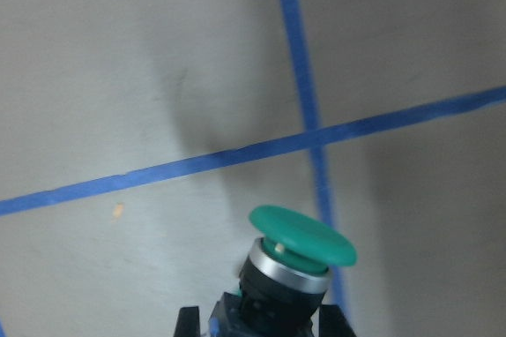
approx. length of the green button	1.5 inches
